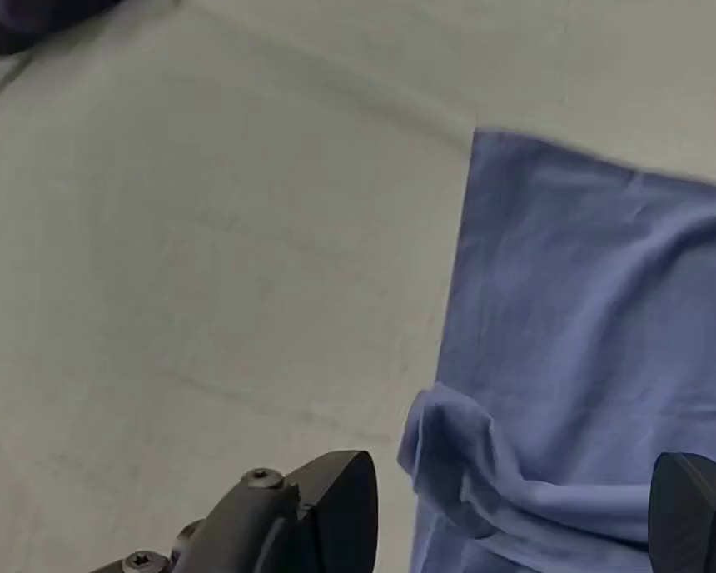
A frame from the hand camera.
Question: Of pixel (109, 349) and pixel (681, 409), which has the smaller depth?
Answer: pixel (681, 409)

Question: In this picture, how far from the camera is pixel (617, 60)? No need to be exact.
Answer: 32 cm

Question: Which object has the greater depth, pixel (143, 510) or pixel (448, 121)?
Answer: pixel (448, 121)

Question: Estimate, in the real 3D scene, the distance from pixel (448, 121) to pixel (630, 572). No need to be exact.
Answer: 27 cm

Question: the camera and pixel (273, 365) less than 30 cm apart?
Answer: yes

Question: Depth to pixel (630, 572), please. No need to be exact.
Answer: 13 cm

